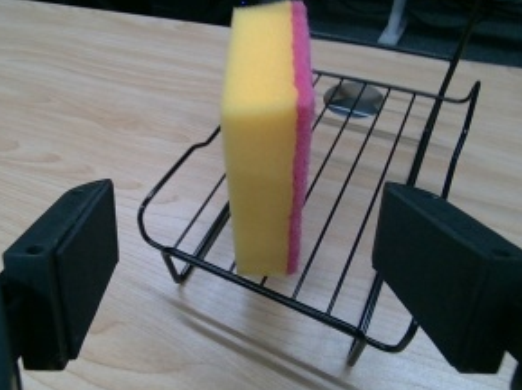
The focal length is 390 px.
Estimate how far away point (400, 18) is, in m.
1.41
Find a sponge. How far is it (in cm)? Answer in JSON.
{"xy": [266, 107], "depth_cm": 12.4}
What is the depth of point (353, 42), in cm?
39.1
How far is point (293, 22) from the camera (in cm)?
15.1
